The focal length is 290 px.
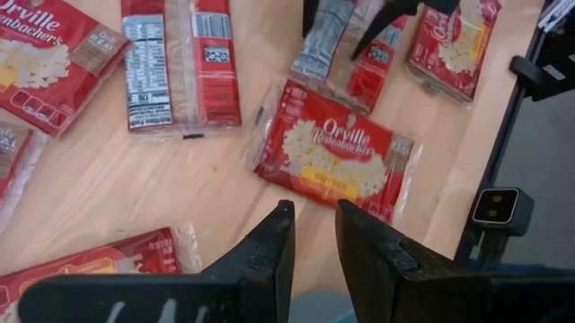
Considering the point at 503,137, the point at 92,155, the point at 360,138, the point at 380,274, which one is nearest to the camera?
the point at 380,274

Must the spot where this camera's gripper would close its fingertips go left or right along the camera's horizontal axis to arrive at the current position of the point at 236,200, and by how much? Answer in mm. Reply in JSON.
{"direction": "left", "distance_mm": 60}

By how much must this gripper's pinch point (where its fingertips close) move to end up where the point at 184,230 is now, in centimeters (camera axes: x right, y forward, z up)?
(-10.1, 14.1, -3.8)

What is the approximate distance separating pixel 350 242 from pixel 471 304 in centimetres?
4.8

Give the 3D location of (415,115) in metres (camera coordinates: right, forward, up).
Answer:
(0.150, 0.346, 0.059)

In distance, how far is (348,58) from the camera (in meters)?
0.325

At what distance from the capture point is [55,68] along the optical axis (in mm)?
242

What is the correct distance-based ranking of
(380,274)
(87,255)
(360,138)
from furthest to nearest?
(360,138)
(87,255)
(380,274)

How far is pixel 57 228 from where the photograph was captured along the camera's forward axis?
236 mm

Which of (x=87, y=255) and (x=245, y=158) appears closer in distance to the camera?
(x=87, y=255)

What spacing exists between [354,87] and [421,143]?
0.105 metres

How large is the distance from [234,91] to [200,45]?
53mm

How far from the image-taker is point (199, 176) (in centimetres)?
27.2

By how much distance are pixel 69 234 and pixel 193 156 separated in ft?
0.387

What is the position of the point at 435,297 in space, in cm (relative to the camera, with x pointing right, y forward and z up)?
(2.3, 4.6, -2.1)

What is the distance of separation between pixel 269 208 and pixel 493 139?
12.00 inches

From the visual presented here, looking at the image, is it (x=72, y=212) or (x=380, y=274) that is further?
(x=72, y=212)

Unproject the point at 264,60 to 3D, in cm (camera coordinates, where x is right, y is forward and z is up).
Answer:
(-2.6, 30.7, 11.0)

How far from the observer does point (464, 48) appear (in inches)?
14.39

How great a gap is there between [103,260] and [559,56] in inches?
30.45

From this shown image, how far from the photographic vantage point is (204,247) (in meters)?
0.263

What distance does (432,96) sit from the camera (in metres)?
0.356

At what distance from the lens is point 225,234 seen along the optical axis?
10.61 inches

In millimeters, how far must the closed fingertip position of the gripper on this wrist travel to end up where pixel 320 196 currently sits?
177

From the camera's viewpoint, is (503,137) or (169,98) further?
(503,137)

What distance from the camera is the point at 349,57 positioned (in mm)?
325

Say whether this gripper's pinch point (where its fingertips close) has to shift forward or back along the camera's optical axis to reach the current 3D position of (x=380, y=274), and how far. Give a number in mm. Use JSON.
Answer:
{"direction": "back", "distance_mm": 44}
